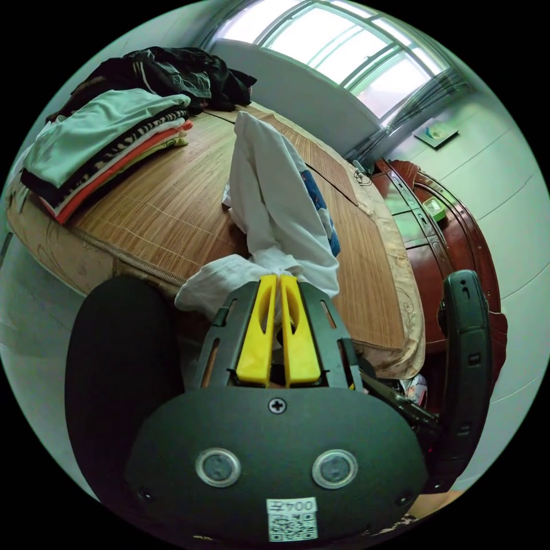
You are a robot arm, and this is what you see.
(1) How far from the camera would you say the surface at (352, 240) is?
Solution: 92.5 cm
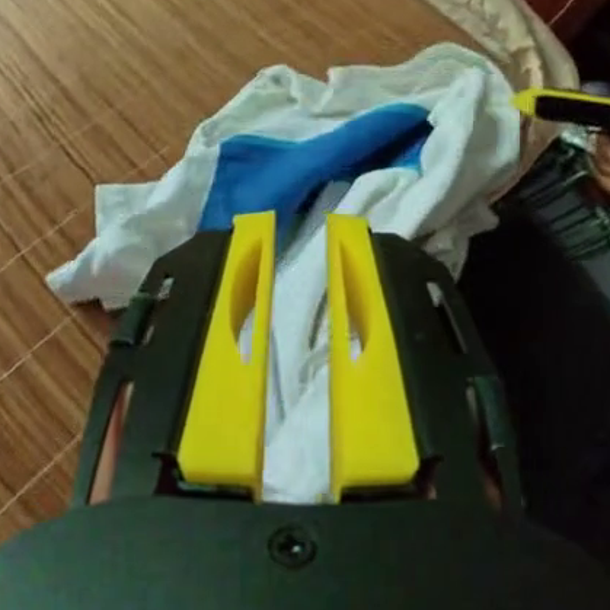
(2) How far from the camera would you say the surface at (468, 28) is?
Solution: 92.4 cm
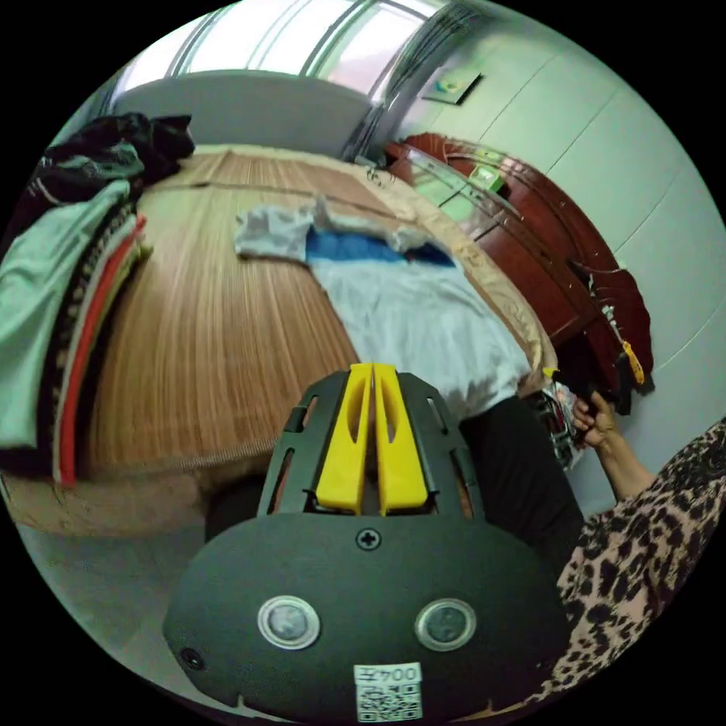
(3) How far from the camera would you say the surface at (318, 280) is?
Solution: 59.6 cm
